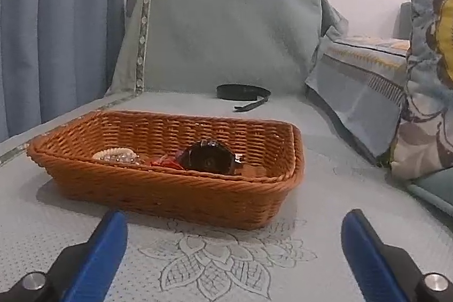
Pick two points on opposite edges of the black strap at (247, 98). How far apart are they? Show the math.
Real span ≈ 17.4 cm
Edge pixels: (218, 98), (268, 98)
Span in pixels = 268 − 218 = 50 px
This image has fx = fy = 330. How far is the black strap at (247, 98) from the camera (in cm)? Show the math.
Distance from the camera = focal length × real span ÷ span in pixels = 330 × 17.4 ÷ 50 = 114.8 cm
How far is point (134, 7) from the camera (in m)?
1.239
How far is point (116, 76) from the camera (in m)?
1.220
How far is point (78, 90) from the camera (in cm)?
104.7
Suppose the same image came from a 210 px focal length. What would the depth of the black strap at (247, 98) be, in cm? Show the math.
Distance from the camera = focal length × real span ÷ span in pixels = 210 × 17.4 ÷ 50 = 73.1 cm
